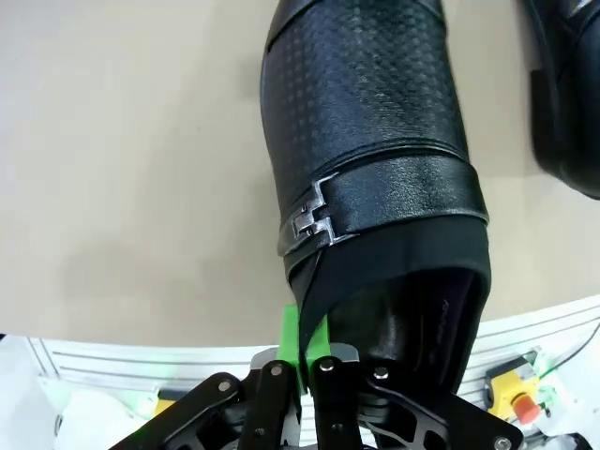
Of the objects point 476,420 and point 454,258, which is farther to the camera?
point 454,258

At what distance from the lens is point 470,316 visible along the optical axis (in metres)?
0.117

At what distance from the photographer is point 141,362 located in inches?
16.07

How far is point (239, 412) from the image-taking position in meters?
0.095

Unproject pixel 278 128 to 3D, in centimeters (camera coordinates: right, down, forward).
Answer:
(-1.0, -4.1, 13.1)

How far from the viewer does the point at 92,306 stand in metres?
0.215

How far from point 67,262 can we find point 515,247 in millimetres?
326

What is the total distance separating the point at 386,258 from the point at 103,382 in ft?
1.672

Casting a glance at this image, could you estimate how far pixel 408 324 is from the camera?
139mm

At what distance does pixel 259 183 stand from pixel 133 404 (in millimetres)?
439

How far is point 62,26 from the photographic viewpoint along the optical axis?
0.144 meters

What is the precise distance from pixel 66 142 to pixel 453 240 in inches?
8.58

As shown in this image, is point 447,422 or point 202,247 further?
point 202,247

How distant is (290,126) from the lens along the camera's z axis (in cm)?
12.6

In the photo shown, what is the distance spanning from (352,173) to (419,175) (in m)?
0.022

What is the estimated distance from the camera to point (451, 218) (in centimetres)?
10.3

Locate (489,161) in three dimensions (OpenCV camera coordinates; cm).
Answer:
(11.9, -4.5, 19.4)

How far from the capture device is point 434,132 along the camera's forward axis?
0.358 feet

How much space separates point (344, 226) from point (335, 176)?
17 mm

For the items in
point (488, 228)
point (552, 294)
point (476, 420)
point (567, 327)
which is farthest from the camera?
point (567, 327)

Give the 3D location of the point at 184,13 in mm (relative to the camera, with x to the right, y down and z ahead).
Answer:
(-66, -120, 152)

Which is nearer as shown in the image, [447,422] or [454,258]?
[447,422]

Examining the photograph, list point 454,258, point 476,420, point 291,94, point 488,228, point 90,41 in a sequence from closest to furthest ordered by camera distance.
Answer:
point 476,420 → point 454,258 → point 291,94 → point 90,41 → point 488,228
